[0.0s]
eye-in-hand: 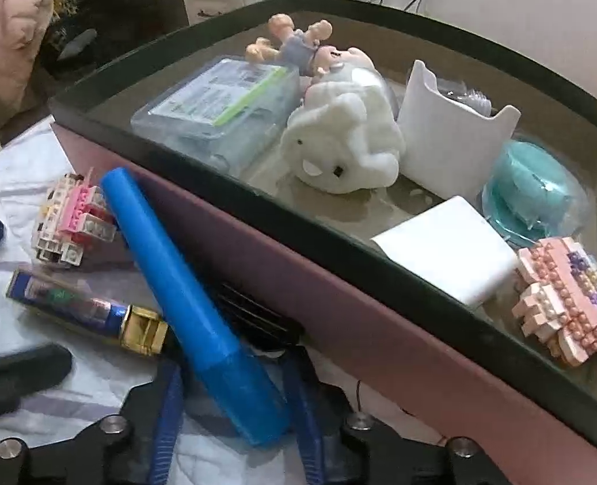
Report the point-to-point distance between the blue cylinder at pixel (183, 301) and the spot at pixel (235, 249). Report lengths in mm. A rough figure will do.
22 millimetres.
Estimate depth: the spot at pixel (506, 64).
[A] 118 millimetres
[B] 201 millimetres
B
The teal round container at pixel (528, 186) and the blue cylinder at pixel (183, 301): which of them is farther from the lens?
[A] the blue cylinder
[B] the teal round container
B
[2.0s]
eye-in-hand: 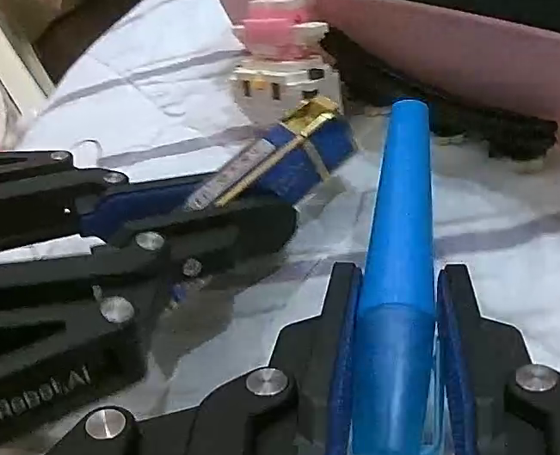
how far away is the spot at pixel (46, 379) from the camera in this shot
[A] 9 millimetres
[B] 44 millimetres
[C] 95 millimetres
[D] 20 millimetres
C
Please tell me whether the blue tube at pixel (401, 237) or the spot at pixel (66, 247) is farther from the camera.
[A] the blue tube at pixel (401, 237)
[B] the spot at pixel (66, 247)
B
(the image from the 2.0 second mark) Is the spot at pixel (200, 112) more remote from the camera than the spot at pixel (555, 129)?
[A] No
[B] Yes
B
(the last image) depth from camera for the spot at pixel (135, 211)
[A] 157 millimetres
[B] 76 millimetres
A
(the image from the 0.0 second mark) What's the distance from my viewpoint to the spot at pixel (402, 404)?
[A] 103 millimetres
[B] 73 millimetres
A
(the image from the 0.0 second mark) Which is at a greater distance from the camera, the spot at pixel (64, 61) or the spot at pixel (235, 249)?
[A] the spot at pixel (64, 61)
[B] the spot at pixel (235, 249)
A
